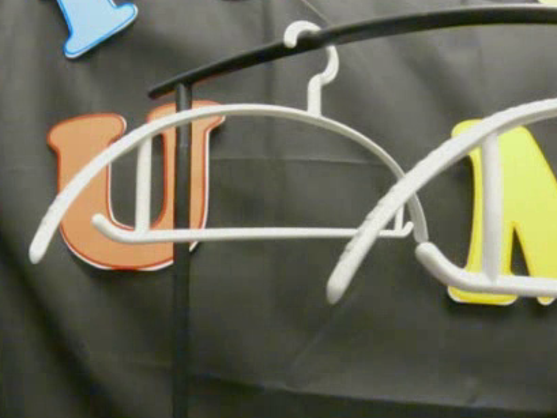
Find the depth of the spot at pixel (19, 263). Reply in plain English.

Along the camera's viewing axis, the spot at pixel (19, 263) is 597 millimetres out.

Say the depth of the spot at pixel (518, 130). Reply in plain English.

The range from the camera to the spot at pixel (518, 130) is 510 millimetres.

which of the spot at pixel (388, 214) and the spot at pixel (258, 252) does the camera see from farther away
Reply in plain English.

Comparing the spot at pixel (388, 214) with the spot at pixel (258, 252), the object at greater depth is the spot at pixel (258, 252).

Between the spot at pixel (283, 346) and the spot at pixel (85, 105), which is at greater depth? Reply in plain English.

Of the spot at pixel (283, 346) and the spot at pixel (85, 105), the one farther from the camera is the spot at pixel (85, 105).

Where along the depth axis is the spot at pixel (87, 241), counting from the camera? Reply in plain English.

Measured from the camera, the spot at pixel (87, 241) is 596 millimetres away.

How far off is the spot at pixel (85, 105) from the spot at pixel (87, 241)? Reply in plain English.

Taking depth into account, the spot at pixel (87, 241) and the spot at pixel (85, 105) are 250 millimetres apart.

